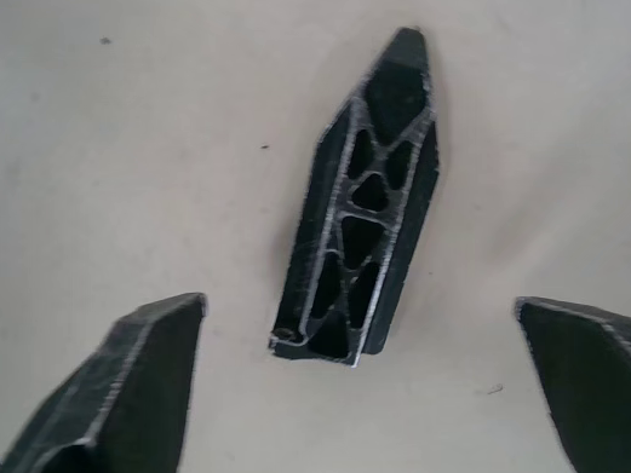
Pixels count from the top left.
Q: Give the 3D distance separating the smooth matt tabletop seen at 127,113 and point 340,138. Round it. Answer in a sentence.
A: Measured point to point, the smooth matt tabletop seen at 127,113 and point 340,138 are 6 centimetres apart.
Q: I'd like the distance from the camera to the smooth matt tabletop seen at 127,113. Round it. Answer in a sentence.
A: The distance from the camera to the smooth matt tabletop seen at 127,113 is 13 centimetres.
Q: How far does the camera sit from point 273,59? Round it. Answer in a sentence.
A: The distance from the camera to point 273,59 is 11 centimetres.
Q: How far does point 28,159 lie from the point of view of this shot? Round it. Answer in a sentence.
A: Along the camera's viewing axis, point 28,159 is 14 centimetres out.
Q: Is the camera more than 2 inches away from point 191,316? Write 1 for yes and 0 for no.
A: 1
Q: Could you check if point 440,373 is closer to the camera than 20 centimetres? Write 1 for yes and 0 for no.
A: 1
